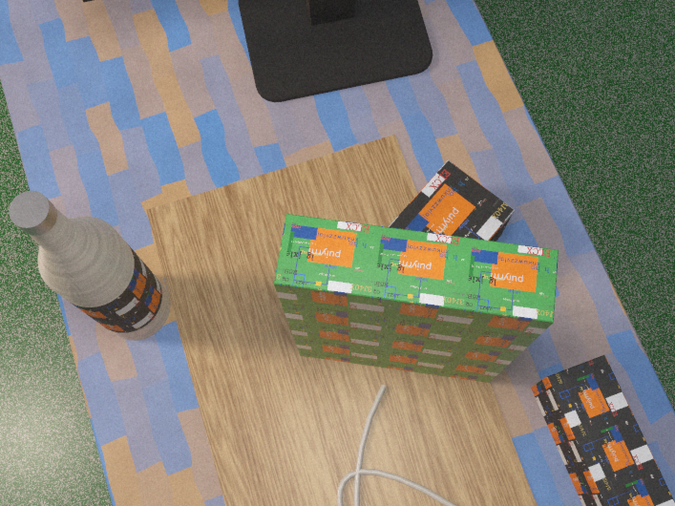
Tell me the distance between the box @ x=412, y=297 and the bottle @ x=93, y=268. Answer in millimeters.
Answer:
282
Which one is more distant from the lens: the surface at x=275, y=40 or the bottle @ x=93, y=268?
Answer:
surface at x=275, y=40
How far does the camera sit from the box @ x=412, y=297 in millimeters?
Answer:
572
Give me the range from the camera to the surface at x=616, y=132. Answer in millimeters.
Answer:
1705
What's the distance between the surface at x=275, y=40 and the surface at x=467, y=369 in millimeters?
Answer:
467
Order the surface at x=328, y=85 and the surface at x=467, y=369 by distance to the camera: which is closest?
Answer:
surface at x=467, y=369
Tell me how far it is between the surface at x=616, y=132 and the surface at x=328, y=85. Answer in millimeters.
Answer:
981
Using depth, how far is the surface at x=95, y=484 from the surface at x=661, y=373 in millimeters?
Answer:
1122
